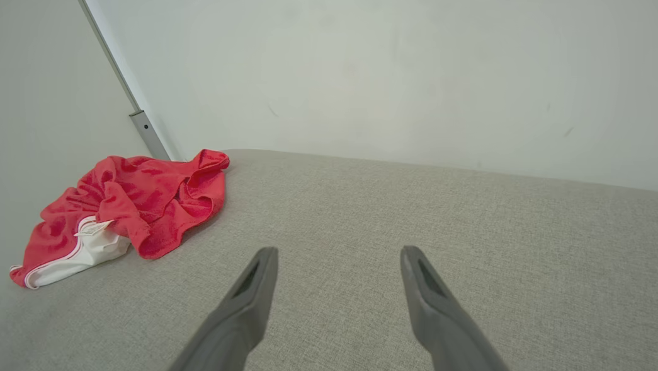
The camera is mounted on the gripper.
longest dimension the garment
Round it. Approximately 25 centimeters.
